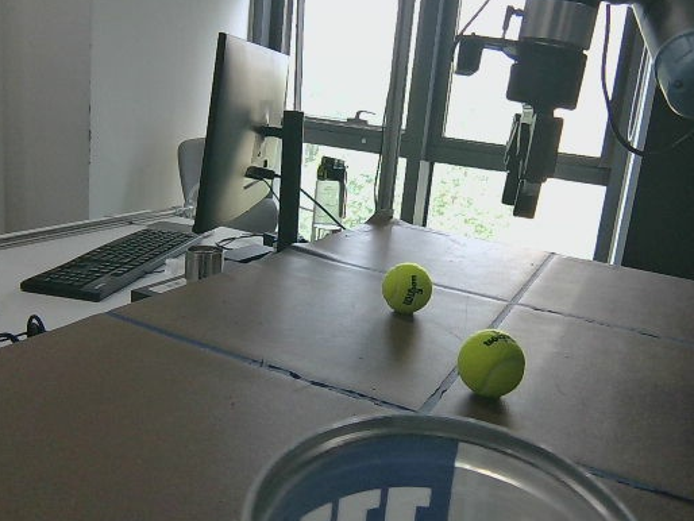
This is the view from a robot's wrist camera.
How far away from the viewer does the ball at (x=490, y=363) sit (inches)? Reply in plain English. The estimated depth of the ball at (x=490, y=363) from the camera is 23.9 inches.
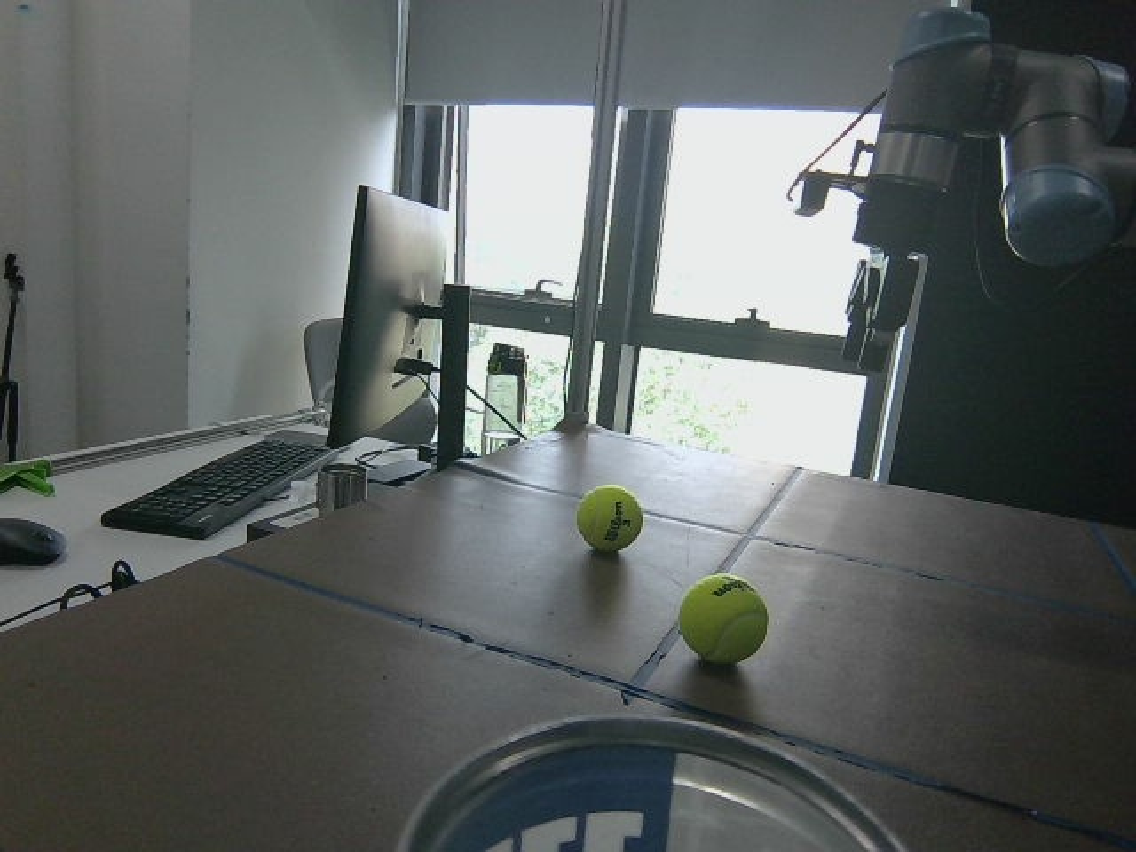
How far away from the viewer does the ball at (x=723, y=616) sit (inches)? Reply in plain English. The estimated depth of the ball at (x=723, y=616) from the camera is 23.9 inches.
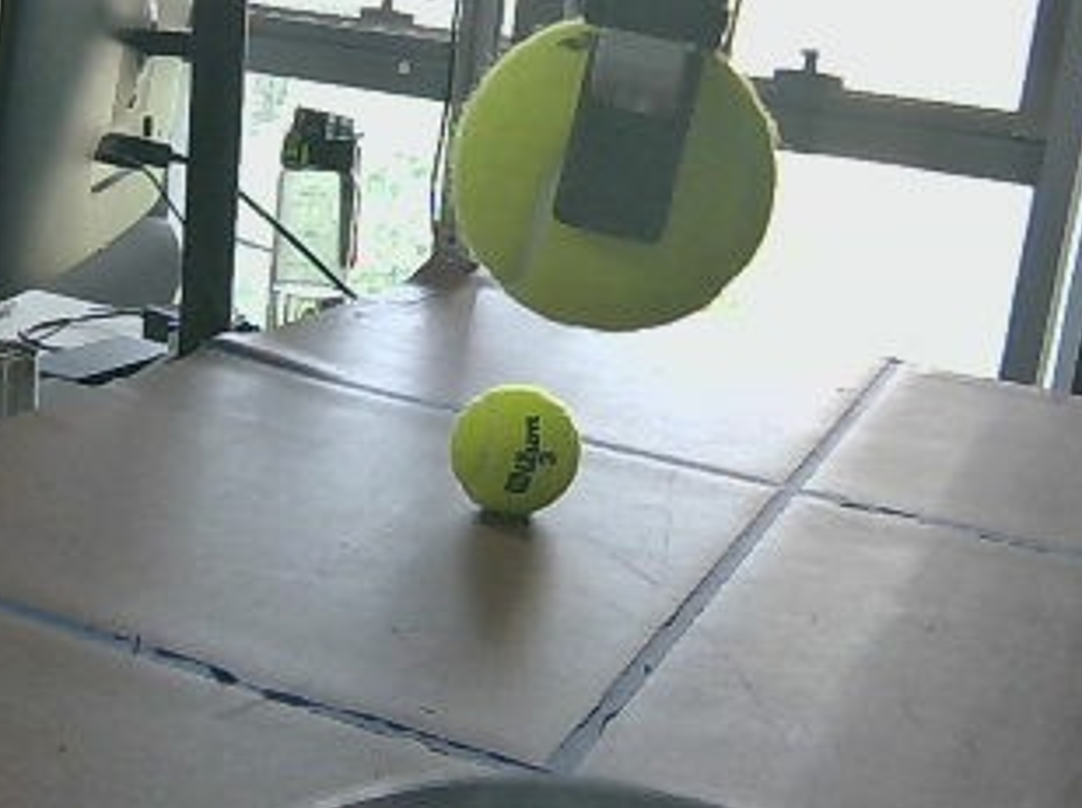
How far away from the viewer does the ball at (x=512, y=445) sit (inches)? Reply in plain English. The estimated depth of the ball at (x=512, y=445) from the camera is 32.3 inches.
